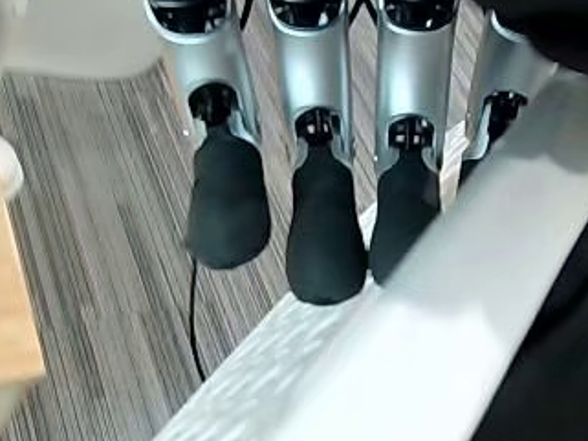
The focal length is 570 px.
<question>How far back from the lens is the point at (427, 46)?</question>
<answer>4.7 inches</answer>
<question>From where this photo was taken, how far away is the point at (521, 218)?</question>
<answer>3.3 inches</answer>
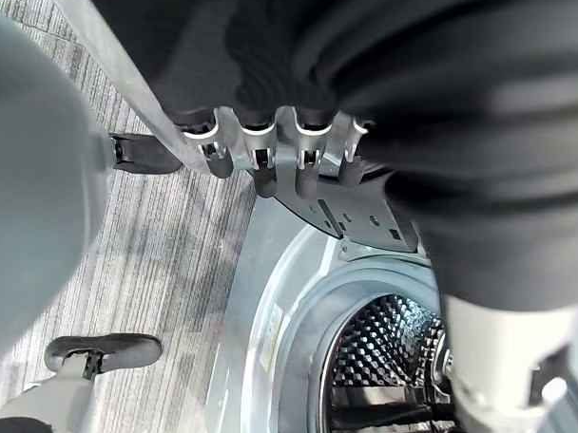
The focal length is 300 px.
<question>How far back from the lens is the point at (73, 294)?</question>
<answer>21.4 inches</answer>
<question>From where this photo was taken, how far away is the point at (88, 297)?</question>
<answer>21.8 inches</answer>
